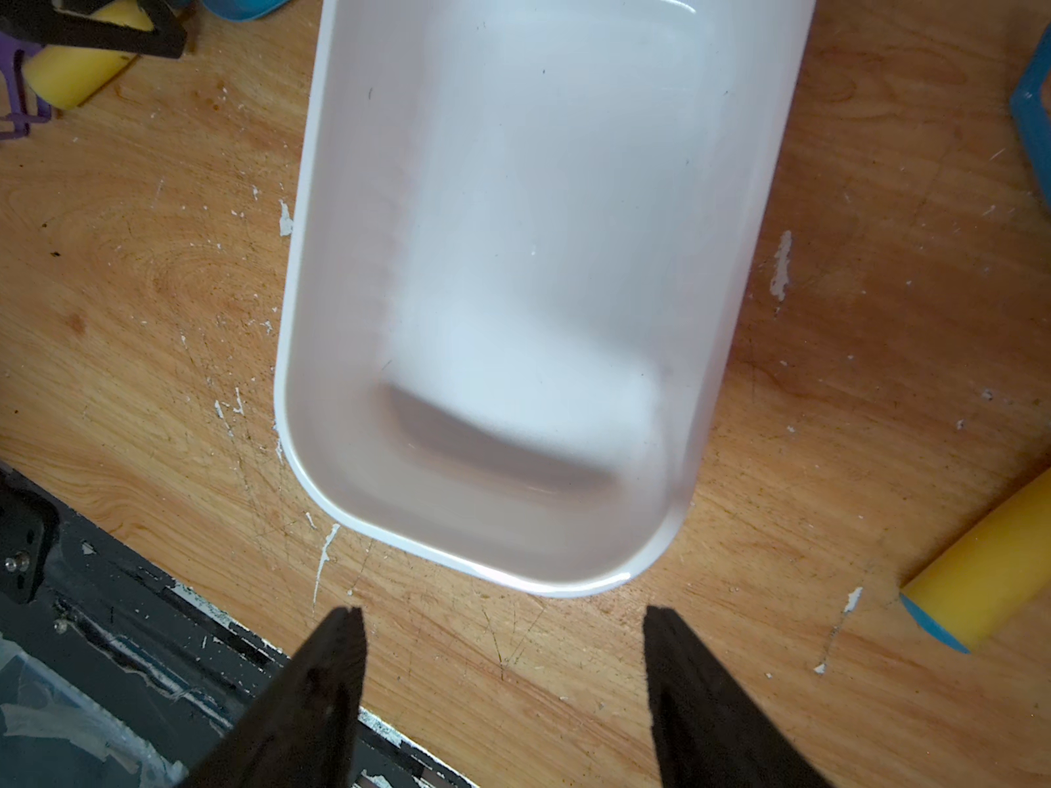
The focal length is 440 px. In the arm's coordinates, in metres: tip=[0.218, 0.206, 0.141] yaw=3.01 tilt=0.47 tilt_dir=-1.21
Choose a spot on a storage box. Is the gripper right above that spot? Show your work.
Storage box: pixel (531, 272)
Going straight down, the gripper lands at: (576, 481)
Offset right in the image ≈ -0.023 m
Offset up in the image ≈ 0.096 m
Image right, in the arm's axes = (cos(yaw), sin(yaw)) = (cos(3.01), sin(3.01)) = (-0.991, 0.131)
Image up, in the arm's axes = (-sin(yaw), cos(yaw)) = (-0.131, -0.991)
Move = offset right × image right + offset up × image up = -0.023 × (-0.991, 0.131) + 0.096 × (-0.131, -0.991) = (0.010, -0.098) m
New position = tip + move = (0.218, 0.206) + (0.010, -0.098) = (0.228, 0.108) m
Distance to move = √(0.010² + (-0.098)²) = 0.099 m
Lined up (within 0.02 m)? 0.099 ≥ 0.02, so no
